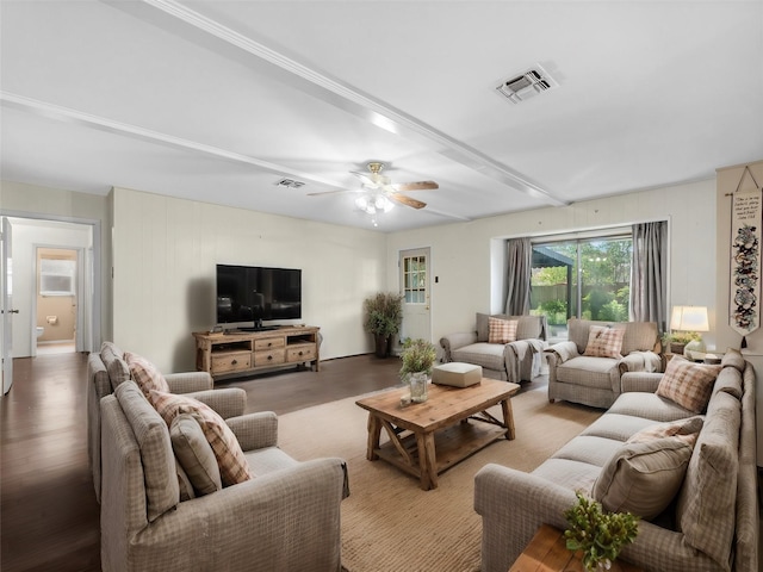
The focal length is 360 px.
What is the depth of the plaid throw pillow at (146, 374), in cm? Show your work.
Endpoints: (123, 353), (170, 392)
Actual size ≈ 35.5 cm
Size in the image = sqrt((170 - 123)^2 + (392 - 353)^2) = 61 px
Depth = focal length * actual size / size in the image = 360 * 35.5 / 61 = 209.5 cm
